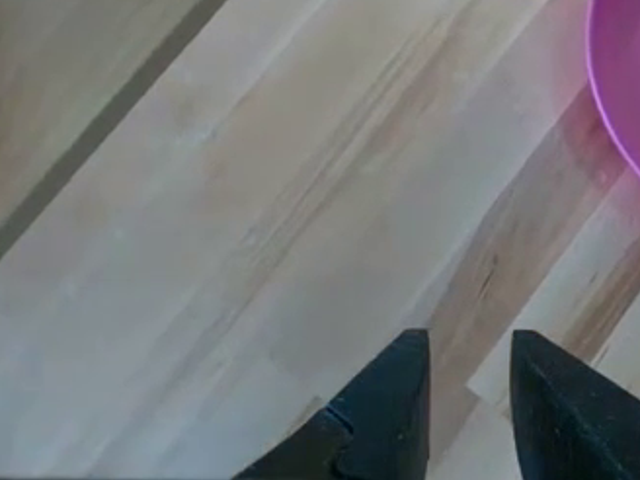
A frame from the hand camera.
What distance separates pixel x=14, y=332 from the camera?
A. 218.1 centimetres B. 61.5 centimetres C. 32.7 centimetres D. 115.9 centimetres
C

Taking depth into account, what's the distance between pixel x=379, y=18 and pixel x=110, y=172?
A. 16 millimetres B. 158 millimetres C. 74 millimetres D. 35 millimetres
B

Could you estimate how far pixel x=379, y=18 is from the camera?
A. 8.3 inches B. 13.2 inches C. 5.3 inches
B

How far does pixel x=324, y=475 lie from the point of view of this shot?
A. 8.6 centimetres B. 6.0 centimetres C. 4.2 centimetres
B

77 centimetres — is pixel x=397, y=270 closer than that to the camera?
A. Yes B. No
A

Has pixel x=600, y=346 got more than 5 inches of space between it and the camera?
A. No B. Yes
B

